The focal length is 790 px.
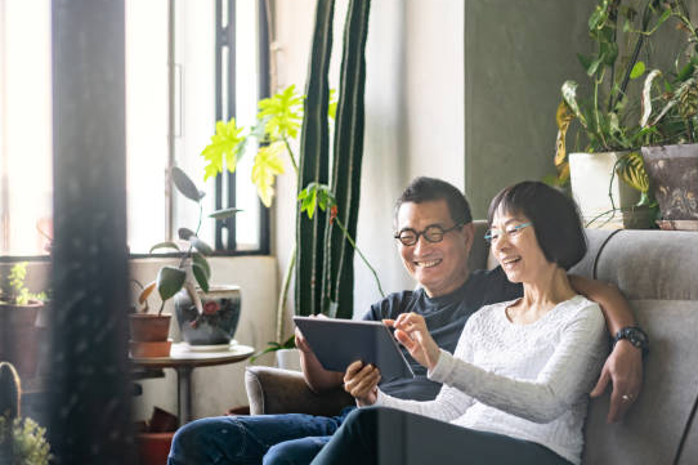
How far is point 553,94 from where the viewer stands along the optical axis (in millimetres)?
2317

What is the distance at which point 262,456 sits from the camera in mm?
1644

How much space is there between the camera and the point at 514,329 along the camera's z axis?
148 cm

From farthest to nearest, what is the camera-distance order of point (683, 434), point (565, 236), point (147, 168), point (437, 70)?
point (437, 70)
point (565, 236)
point (683, 434)
point (147, 168)

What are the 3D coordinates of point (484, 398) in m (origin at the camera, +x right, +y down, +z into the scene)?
(0.22, 0.27, 1.30)

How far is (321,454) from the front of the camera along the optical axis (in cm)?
131

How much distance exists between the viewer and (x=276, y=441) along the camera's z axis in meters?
1.65

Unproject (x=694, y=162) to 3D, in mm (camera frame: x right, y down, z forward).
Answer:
(674, -135, 1556)

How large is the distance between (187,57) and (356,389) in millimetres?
1142

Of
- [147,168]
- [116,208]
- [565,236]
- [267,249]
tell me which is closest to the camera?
[116,208]

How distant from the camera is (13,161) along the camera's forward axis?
261 millimetres

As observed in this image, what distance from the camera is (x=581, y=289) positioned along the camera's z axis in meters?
1.44

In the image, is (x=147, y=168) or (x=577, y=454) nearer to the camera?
(x=147, y=168)

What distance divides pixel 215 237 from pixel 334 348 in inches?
60.0

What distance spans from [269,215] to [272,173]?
360 mm

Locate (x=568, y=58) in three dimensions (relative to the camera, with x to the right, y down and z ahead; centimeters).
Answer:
(64, -51, 234)

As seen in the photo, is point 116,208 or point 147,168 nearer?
point 116,208

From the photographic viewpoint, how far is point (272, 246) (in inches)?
120

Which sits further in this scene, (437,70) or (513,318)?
(437,70)

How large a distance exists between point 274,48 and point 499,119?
1.09 meters

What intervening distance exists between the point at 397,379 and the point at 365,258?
95 centimetres

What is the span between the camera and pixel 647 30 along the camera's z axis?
211 centimetres

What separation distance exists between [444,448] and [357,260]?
1373 mm
